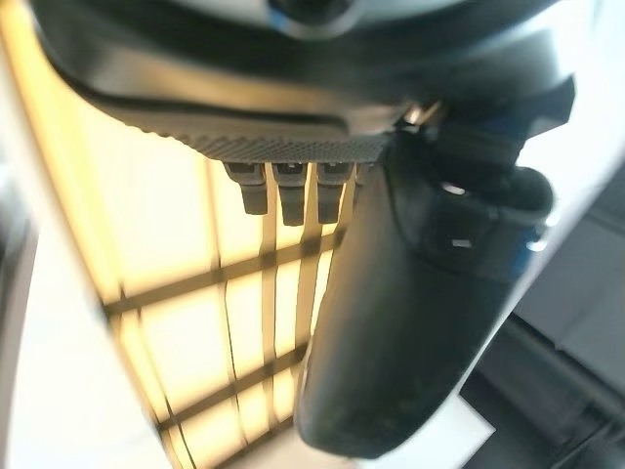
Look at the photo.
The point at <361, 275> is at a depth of 2.4 in.
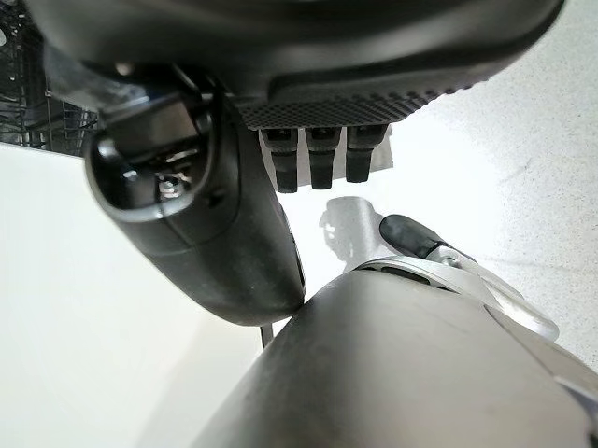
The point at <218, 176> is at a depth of 2.0 in.
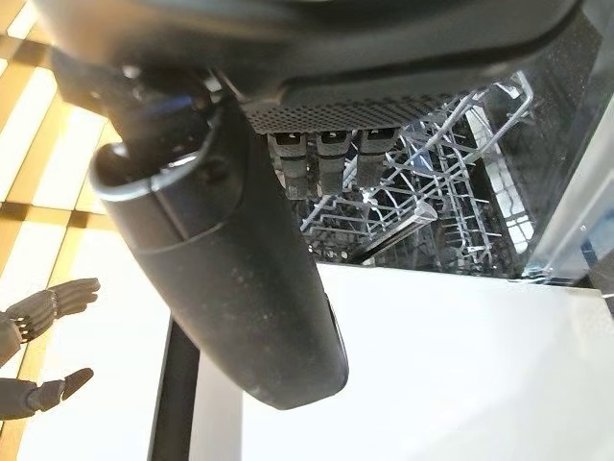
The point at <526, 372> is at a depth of 16.5 in.
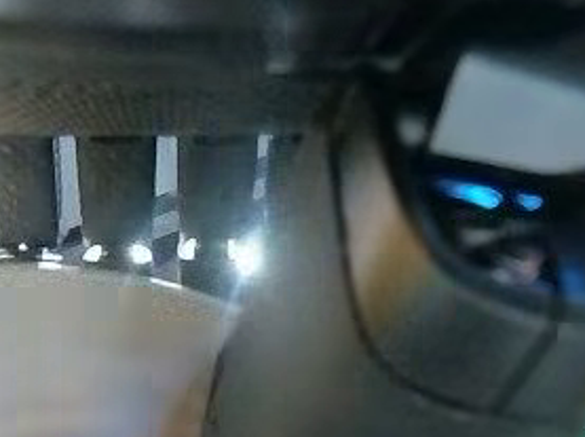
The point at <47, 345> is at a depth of 3.2 in.
